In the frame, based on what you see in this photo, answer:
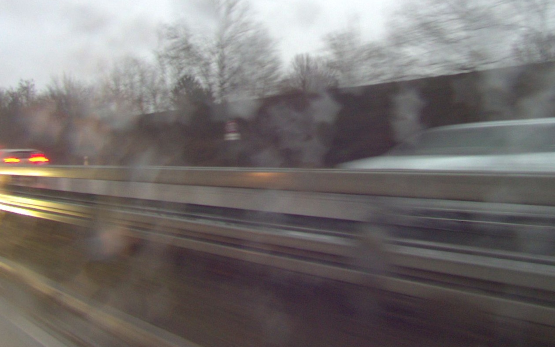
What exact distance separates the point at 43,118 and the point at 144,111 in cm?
2265

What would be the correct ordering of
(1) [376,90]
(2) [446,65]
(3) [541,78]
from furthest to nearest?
(1) [376,90] → (2) [446,65] → (3) [541,78]

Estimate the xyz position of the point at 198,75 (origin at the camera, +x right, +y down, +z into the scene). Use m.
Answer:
(-6.63, -8.09, 37.15)

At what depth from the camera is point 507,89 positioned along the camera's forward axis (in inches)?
732

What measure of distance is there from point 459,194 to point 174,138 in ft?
111

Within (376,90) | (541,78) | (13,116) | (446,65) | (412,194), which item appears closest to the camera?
(412,194)

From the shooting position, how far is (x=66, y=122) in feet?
177

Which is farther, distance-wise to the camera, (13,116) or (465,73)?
(13,116)

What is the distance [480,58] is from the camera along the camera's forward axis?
1973cm

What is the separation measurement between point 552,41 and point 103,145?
40003mm

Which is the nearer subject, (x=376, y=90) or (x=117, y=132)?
(x=376, y=90)

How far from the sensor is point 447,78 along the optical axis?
78.3ft

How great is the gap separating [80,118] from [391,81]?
154ft

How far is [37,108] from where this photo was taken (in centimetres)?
5819

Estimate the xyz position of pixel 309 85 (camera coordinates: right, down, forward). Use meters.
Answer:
(2.04, -5.41, 27.59)

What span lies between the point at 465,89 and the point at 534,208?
64.6 ft

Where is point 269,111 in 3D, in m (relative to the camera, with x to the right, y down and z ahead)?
(-0.48, -4.04, 29.29)

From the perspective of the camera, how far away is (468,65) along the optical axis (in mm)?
20216

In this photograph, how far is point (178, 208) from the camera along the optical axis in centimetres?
1071

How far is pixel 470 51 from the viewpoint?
1865 centimetres

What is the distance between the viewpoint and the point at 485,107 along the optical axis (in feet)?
67.1

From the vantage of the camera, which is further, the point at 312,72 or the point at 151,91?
the point at 151,91

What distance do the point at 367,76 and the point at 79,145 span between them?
1421 inches
